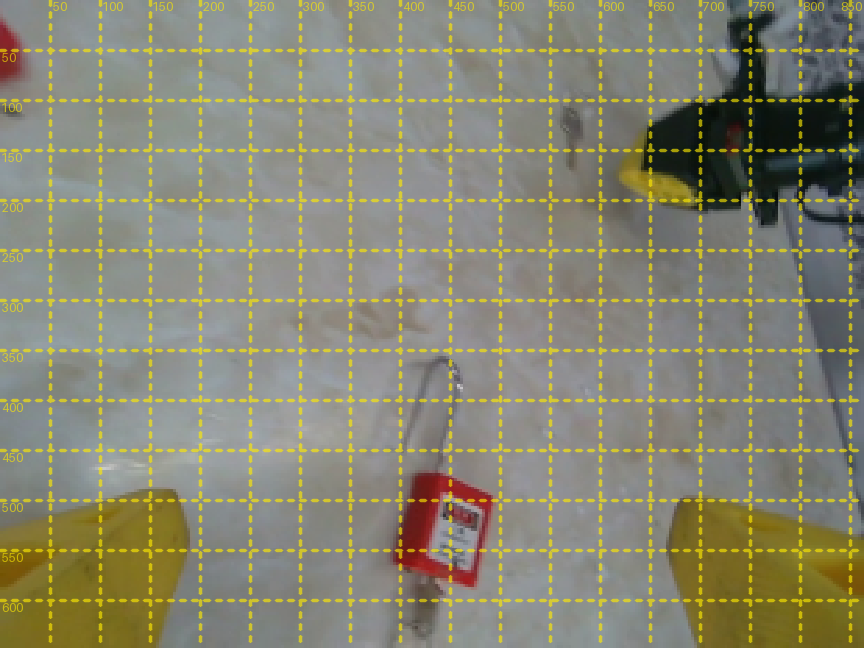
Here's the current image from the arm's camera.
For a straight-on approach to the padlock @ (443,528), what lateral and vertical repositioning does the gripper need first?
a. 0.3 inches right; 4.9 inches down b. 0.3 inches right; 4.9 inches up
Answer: a
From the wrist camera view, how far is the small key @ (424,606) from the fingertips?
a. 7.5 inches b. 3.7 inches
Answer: a
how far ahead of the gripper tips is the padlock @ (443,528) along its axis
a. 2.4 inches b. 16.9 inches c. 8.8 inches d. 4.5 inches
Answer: d
